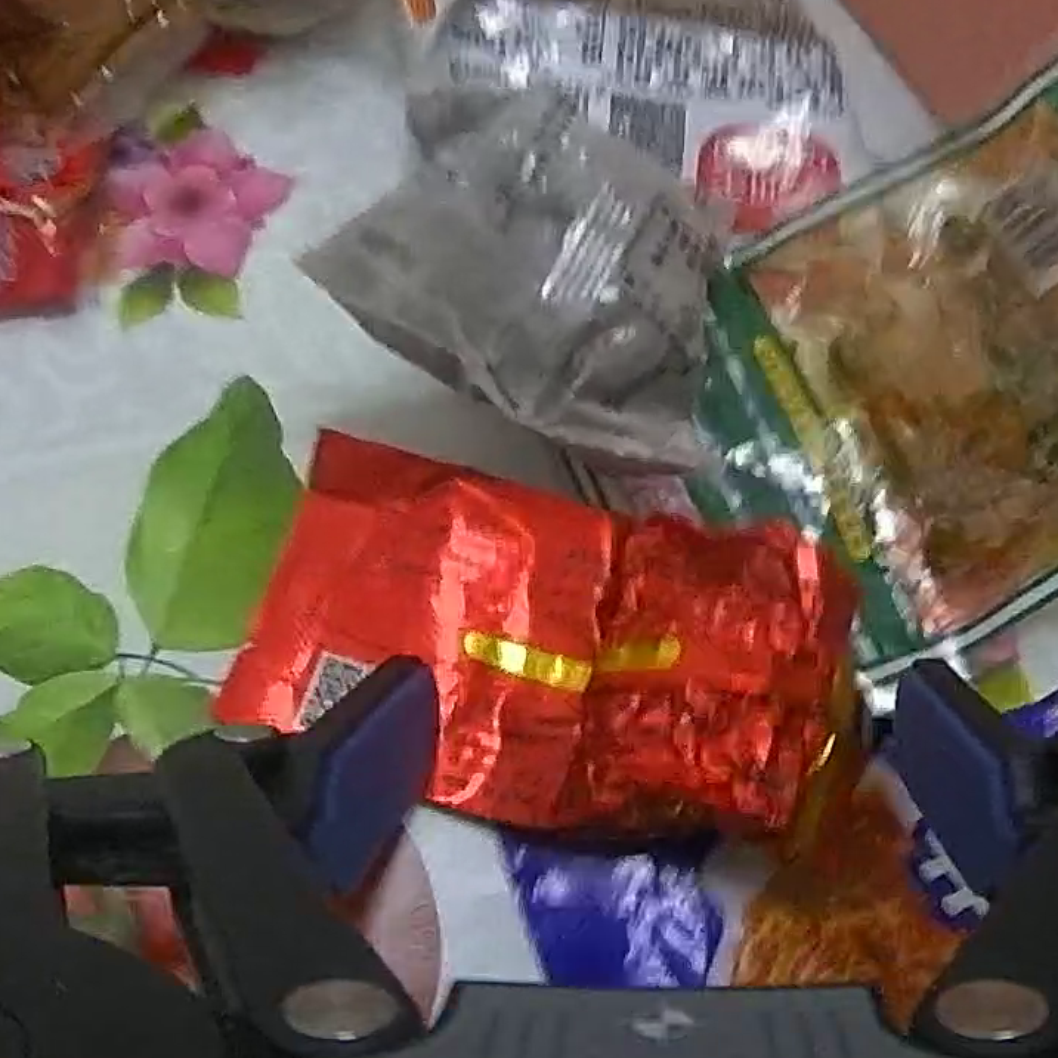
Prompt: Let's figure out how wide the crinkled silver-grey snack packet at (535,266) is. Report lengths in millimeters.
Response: about 58 millimeters

